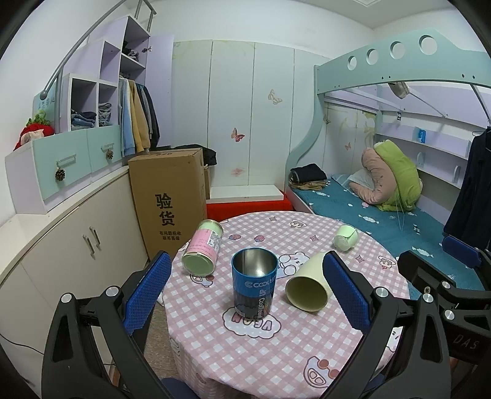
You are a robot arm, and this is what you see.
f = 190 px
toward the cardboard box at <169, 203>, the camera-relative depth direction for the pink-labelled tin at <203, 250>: farther
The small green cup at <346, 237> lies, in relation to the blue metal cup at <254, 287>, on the right side of it in the image.
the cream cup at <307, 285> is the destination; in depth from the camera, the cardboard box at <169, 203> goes closer
